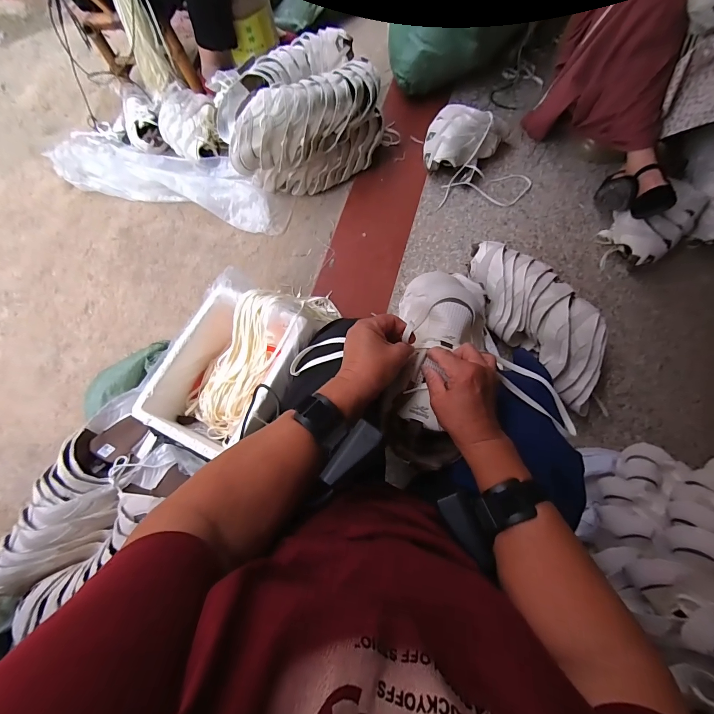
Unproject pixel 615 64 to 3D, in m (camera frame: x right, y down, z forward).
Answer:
(0.645, -0.730, 0.849)

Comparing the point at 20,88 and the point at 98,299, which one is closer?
the point at 98,299

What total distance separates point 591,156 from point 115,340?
158.0 cm

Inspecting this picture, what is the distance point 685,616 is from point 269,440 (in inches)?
28.50

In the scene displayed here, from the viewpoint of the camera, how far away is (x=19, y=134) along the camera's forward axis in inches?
45.57

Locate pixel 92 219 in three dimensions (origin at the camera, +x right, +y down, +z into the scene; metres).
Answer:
(-0.854, -0.443, 1.098)

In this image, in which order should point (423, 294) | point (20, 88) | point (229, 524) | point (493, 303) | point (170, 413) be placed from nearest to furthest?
point (229, 524) < point (423, 294) < point (170, 413) < point (493, 303) < point (20, 88)

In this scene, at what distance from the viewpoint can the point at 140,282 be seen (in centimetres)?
99.9

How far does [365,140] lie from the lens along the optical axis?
1.009 meters

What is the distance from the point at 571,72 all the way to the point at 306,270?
89.3 centimetres

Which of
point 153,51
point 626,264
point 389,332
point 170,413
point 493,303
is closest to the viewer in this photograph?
point 389,332

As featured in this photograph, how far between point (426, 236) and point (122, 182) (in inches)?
38.60

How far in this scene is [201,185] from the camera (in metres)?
1.001

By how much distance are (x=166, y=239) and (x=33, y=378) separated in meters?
0.536

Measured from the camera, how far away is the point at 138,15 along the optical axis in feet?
3.336

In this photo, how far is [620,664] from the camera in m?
0.236

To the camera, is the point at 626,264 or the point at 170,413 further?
the point at 626,264

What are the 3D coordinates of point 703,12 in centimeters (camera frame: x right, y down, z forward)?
(76.6, -76.3, 75.2)

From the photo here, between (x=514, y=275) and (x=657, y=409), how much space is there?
507 mm

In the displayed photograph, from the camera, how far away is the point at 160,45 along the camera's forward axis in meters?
1.090

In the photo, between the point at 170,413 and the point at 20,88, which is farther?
the point at 20,88

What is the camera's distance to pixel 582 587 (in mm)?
269

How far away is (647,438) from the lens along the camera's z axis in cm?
84.8
